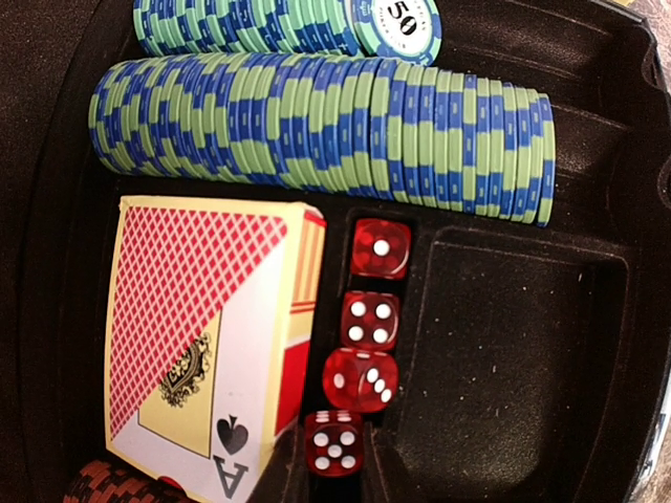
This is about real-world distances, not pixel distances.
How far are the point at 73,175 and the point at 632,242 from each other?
0.598 ft

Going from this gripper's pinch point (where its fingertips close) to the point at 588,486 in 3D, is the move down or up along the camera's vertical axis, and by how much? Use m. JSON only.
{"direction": "down", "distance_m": 0.026}

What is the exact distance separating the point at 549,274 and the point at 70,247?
15.7 cm

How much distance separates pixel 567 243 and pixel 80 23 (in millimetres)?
186

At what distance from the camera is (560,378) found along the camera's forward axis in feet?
0.343

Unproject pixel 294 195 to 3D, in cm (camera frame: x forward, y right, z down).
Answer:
(10.1, -0.9, -1.6)

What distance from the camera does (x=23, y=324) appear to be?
8.9cm

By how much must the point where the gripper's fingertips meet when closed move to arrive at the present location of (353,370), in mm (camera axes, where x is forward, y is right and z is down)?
(4, 5, -21)

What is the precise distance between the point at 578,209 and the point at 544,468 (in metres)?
0.098

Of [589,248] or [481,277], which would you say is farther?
[481,277]

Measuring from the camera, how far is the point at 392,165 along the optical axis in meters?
0.083

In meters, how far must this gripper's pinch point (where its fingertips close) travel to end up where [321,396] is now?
0.015

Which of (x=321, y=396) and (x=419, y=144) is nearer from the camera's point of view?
(x=419, y=144)

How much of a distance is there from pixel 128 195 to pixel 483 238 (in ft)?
0.363

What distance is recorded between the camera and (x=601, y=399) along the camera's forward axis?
0.289 feet

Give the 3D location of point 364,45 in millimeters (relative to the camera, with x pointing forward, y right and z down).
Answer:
(101, 12, -65)

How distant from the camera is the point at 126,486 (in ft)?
0.301

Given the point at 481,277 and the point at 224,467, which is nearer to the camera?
the point at 224,467

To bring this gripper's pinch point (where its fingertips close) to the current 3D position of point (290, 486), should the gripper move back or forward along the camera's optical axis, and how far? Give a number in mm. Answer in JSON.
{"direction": "back", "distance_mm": 31}

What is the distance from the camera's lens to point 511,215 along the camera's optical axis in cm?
9.0

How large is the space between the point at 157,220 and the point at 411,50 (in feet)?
0.320

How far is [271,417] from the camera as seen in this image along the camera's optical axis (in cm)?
8.3

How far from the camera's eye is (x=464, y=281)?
0.111 metres

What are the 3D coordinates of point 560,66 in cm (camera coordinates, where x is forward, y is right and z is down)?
(11.0, 9.4, -7.5)

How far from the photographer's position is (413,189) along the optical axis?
8.7 centimetres
